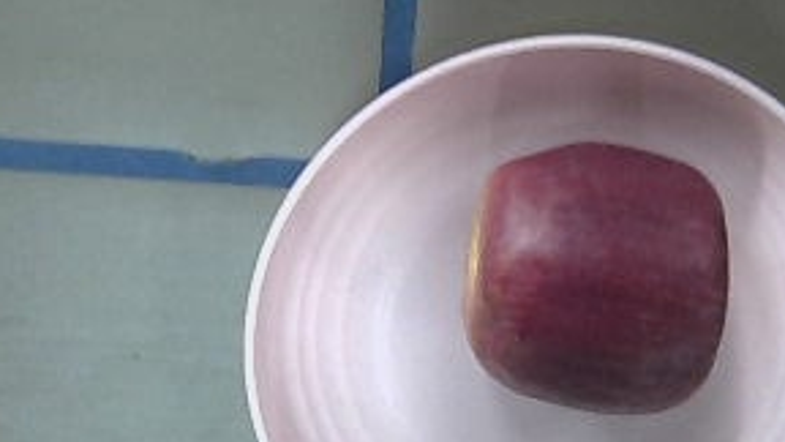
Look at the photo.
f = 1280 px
From this view, does the dark-red apple appear wider than 94 mm? (Y/N)
Answer: N
what sideways direction should the dark-red apple move in to be centred in the image horizontally?
Answer: left
